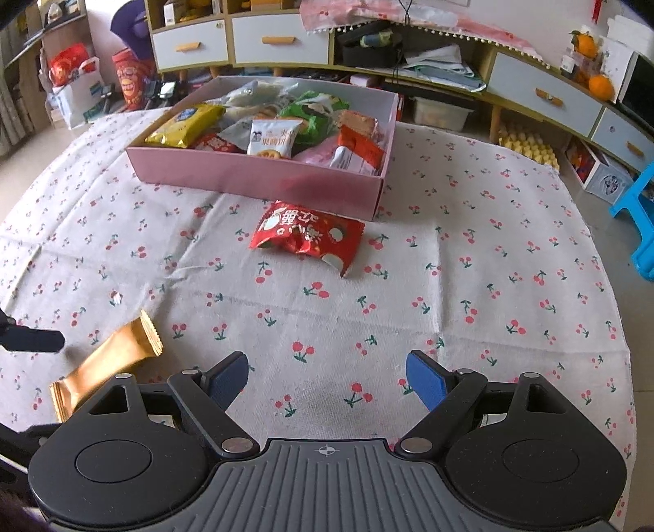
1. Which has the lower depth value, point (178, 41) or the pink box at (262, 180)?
pink box at (262, 180)
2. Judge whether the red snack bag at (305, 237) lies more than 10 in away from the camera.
no
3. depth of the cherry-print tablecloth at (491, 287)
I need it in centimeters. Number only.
21.3
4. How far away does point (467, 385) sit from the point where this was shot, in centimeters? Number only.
8.1
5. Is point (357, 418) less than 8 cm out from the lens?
no
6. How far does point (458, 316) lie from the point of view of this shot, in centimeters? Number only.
19.8
